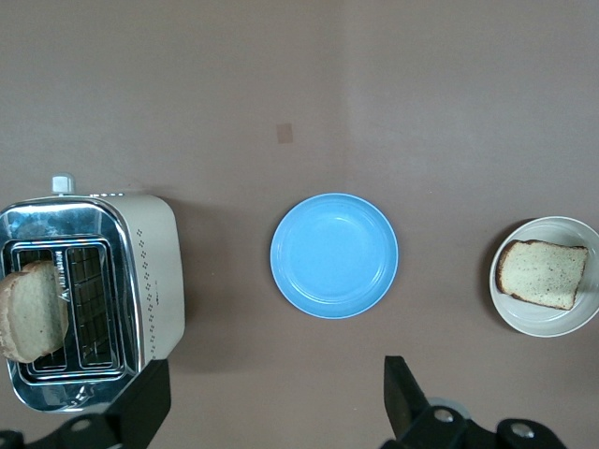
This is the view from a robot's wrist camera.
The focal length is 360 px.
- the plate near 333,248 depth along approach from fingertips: 415mm.
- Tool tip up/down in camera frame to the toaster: Up.
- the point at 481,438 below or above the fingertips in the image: Below.
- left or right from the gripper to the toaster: Left.
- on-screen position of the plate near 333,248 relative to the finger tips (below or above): Above.
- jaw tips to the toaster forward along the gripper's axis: 233mm.
